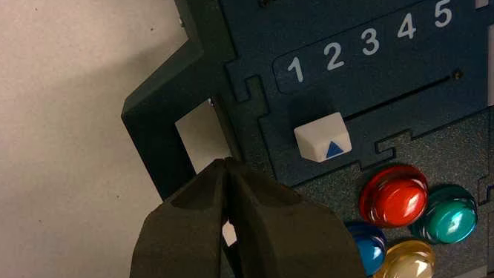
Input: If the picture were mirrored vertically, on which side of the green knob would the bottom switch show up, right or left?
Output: Left
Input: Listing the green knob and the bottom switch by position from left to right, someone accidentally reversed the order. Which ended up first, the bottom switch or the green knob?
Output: The green knob
